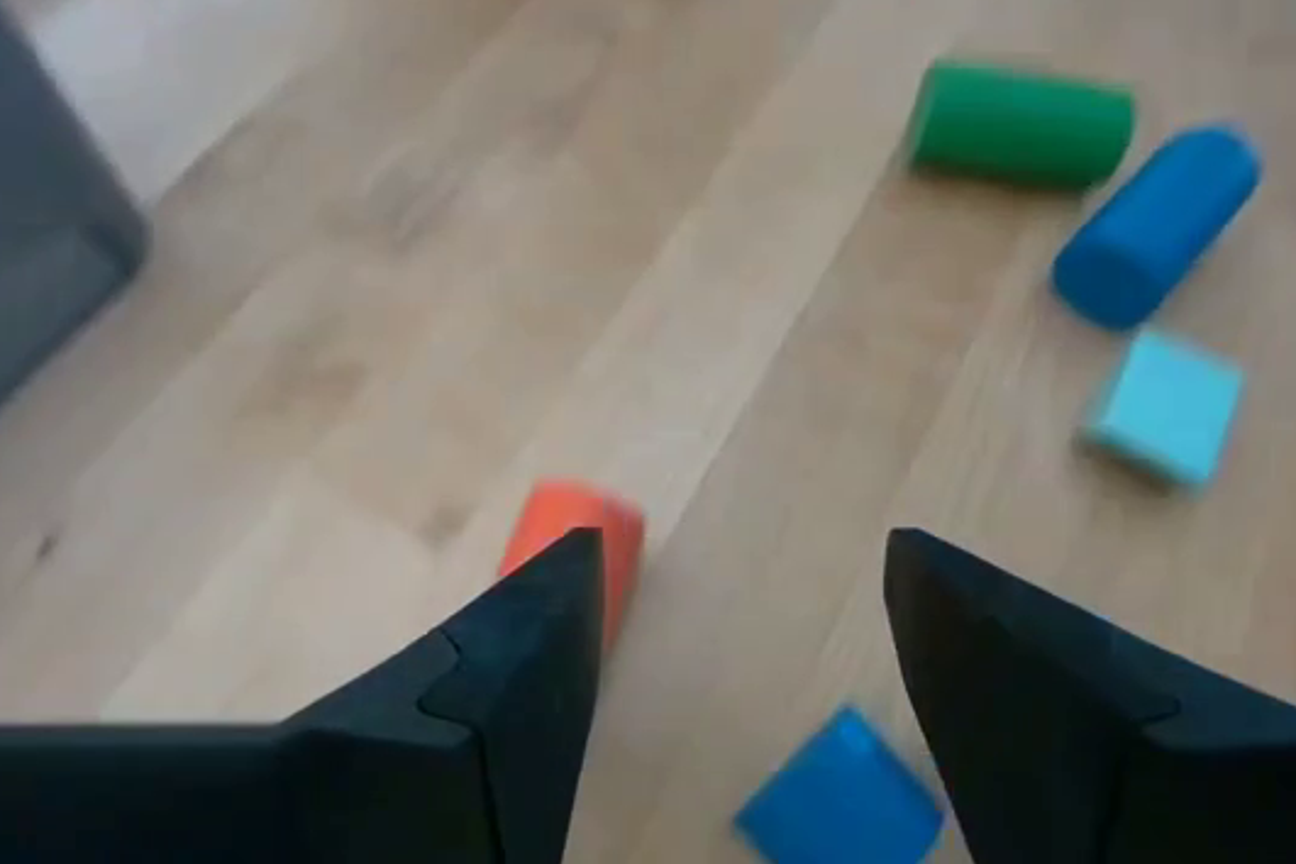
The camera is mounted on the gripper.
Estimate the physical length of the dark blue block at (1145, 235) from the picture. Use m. 0.072
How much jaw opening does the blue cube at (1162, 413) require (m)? 0.031
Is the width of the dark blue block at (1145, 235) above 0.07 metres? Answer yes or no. no
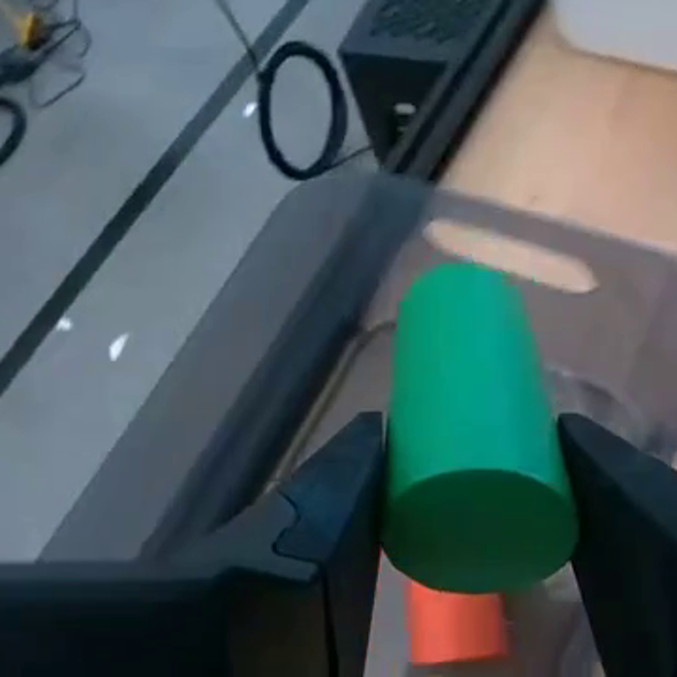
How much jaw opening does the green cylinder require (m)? 0.026
